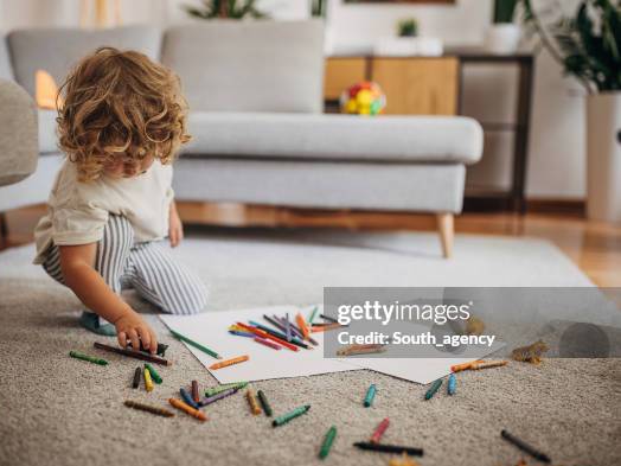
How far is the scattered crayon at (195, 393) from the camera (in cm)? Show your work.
Endpoints: (194, 379), (197, 404)
Real span ≈ 3.4 cm
Span in the image = √((197 − 194)² + (404 − 379)²) = 25 px
Focal length ≈ 630 px
Distance = focal length × real span ÷ span in the image = 630 × 3.4 ÷ 25 = 85.7 cm
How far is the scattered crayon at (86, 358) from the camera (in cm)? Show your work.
Endpoints: (68, 353), (108, 364)
Real span ≈ 6.5 cm
Span in the image = √((108 − 68)² + (364 − 353)²) = 41 px
Distance = focal length × real span ÷ span in the image = 630 × 6.5 ÷ 41 = 99.9 cm
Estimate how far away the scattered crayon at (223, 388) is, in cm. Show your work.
Endpoints: (204, 393), (247, 382)
Real span ≈ 6.3 cm
Span in the image = √((247 − 204)² + (393 − 382)²) = 44 px
Distance = focal length × real span ÷ span in the image = 630 × 6.3 ÷ 44 = 90.2 cm
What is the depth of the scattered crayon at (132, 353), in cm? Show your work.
Endpoints: (93, 343), (171, 363)
Real span ≈ 12.8 cm
Span in the image = √((171 − 93)² + (363 − 343)²) = 81 px
Distance = focal length × real span ÷ span in the image = 630 × 12.8 ÷ 81 = 99.6 cm
